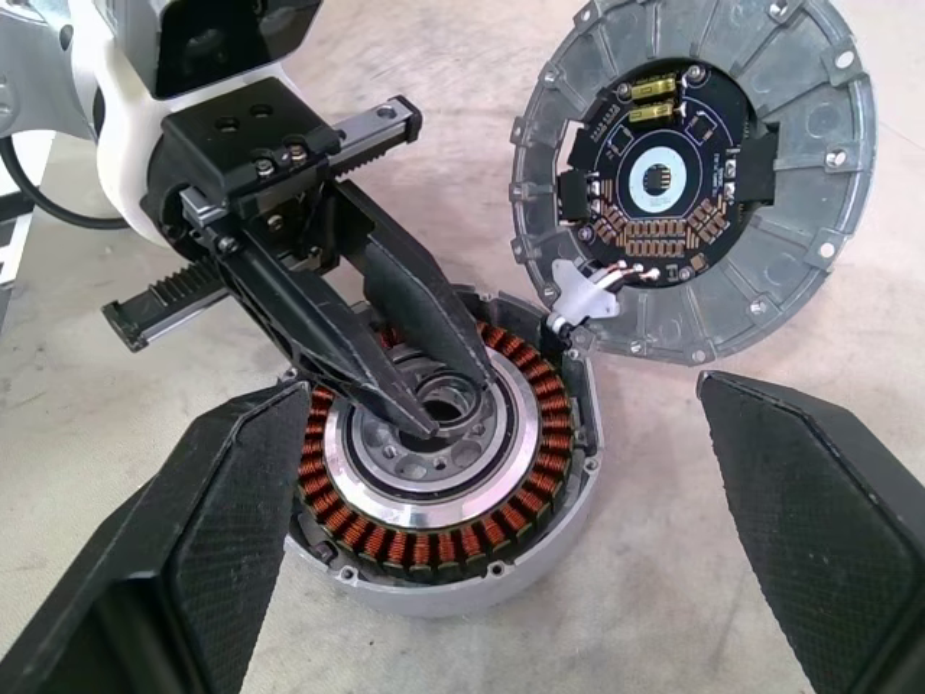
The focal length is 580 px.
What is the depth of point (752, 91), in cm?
11.5
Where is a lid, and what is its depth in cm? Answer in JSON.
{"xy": [695, 136], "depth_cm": 13.0}
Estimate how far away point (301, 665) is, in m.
0.17
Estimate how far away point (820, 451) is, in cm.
7.0
